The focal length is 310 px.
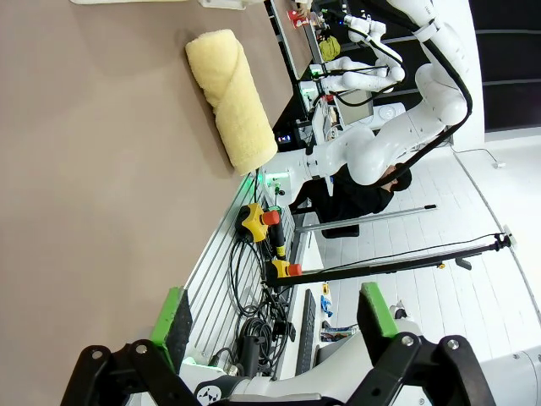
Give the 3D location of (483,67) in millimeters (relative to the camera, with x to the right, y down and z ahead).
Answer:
(3025, -1989, 3242)

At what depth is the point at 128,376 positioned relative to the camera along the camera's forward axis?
9.4 cm

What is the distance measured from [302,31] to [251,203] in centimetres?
233.6

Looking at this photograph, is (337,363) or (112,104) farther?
(337,363)

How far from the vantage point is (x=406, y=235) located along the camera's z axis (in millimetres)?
2889

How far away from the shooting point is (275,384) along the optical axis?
0.359 meters

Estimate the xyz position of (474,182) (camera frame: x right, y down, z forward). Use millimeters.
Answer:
(2425, -302, 3040)

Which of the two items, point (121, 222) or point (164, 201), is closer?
point (121, 222)

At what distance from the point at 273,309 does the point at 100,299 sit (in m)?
0.726

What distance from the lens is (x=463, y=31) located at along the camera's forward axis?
10.104 feet

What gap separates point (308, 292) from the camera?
3.775 feet

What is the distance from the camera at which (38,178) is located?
0.588ft

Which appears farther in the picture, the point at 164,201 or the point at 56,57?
the point at 164,201

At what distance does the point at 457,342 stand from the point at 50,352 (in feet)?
0.795

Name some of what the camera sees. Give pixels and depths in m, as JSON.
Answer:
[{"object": "yellow towel", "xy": [231, 94], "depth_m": 0.408}]

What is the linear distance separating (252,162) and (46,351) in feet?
1.225

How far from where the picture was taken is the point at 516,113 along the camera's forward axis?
338.2cm

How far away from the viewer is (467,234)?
2517mm
